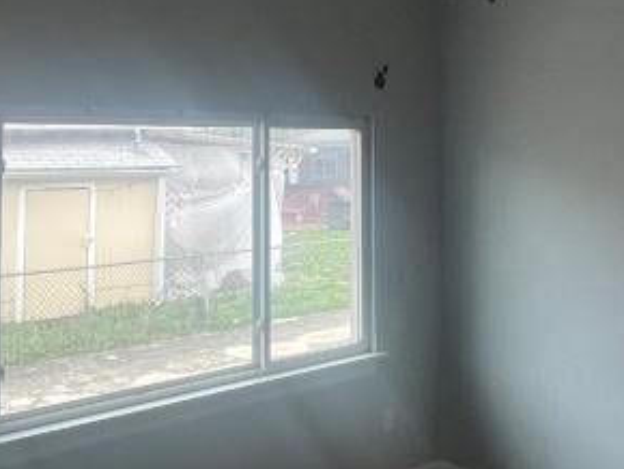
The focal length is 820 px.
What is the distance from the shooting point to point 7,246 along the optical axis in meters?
3.16

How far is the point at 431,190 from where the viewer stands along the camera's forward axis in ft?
14.3

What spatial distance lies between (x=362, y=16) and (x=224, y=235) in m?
1.29

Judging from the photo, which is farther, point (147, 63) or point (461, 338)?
point (461, 338)

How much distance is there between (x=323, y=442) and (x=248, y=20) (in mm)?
1996

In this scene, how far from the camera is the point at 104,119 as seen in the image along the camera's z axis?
3289mm

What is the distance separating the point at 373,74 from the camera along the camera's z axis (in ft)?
13.4

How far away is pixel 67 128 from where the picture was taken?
3.26 meters

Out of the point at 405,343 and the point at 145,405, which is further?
the point at 405,343

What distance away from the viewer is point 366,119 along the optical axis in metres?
4.10

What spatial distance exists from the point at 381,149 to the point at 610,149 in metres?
1.13

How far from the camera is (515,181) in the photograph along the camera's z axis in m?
3.99

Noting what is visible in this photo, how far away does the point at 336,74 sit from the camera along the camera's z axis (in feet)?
13.0

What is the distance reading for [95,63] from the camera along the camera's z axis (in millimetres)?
3227

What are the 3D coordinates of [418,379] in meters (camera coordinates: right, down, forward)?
(0.56, 0.74, 4.41)

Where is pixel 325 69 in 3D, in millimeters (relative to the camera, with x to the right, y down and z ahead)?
(68, -796, 3918)

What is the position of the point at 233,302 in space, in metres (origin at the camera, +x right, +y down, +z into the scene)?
(-0.35, 0.30, 3.81)

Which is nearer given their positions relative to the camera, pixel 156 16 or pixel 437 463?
pixel 156 16

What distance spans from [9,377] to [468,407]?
2.26 meters

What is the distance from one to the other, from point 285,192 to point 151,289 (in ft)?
2.65

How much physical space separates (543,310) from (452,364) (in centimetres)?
69
